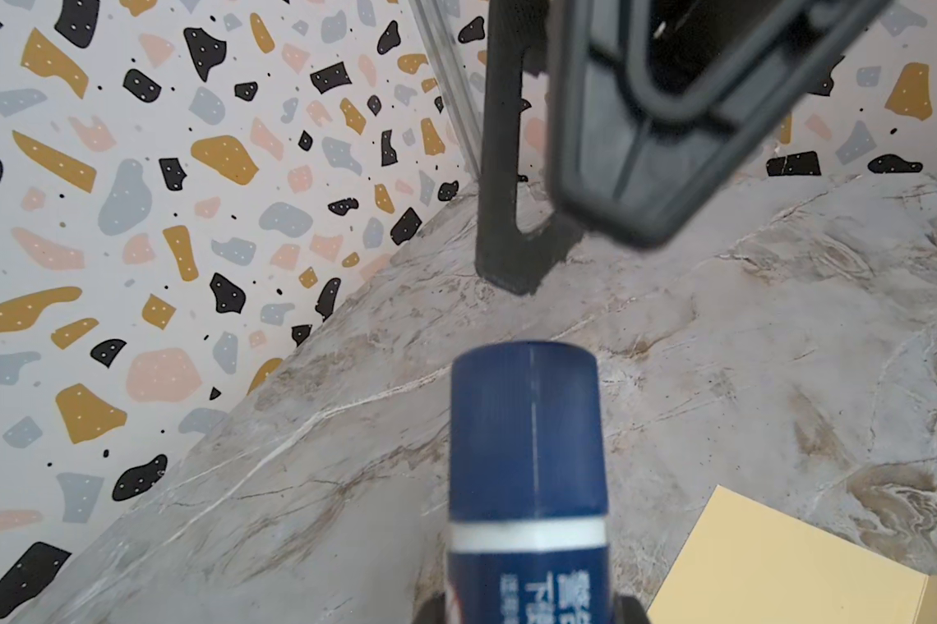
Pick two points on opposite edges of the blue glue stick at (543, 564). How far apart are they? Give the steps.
Physical size ≈ 2.3 cm
Edges: (446, 564), (608, 564)
Apparent size = 608 - 446 = 162 px
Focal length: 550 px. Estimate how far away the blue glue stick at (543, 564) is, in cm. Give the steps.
Distance from the camera = focal length × physical size / apparent size = 550 × 2.3 / 162 = 7.8 cm
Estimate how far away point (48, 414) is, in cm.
45.3
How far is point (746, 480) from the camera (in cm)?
33.8
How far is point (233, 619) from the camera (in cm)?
36.8
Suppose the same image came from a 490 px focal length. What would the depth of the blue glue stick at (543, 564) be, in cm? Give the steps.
Distance from the camera = focal length × physical size / apparent size = 490 × 2.3 / 162 = 7.0 cm
